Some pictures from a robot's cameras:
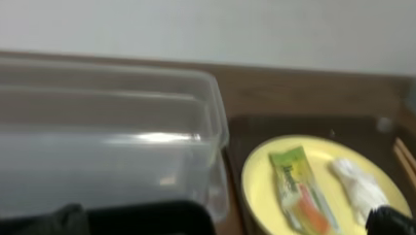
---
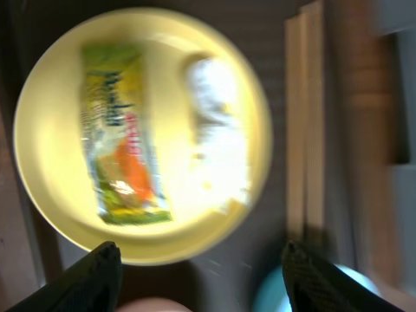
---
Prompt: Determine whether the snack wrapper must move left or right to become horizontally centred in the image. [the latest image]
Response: Right.

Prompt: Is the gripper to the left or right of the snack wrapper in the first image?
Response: Left.

